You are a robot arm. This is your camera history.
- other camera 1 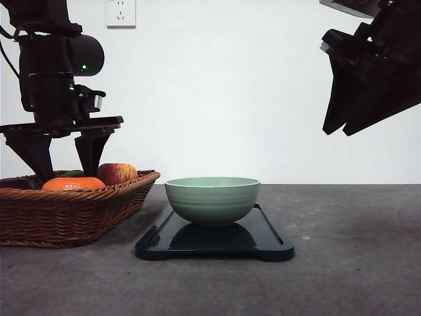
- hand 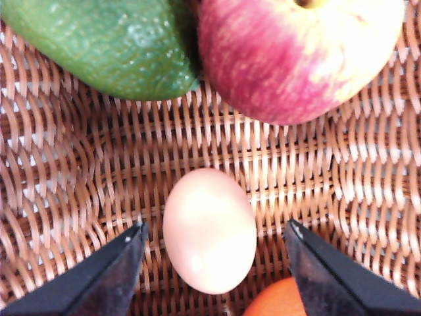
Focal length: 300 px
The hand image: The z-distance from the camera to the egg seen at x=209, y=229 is 12.7 centimeters.
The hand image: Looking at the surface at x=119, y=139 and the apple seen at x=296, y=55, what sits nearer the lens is the apple seen at x=296, y=55.
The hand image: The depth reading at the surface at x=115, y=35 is 10.3 centimeters.
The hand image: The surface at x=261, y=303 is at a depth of 14.4 centimeters.
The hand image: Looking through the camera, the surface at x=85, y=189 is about 15.2 centimeters away.
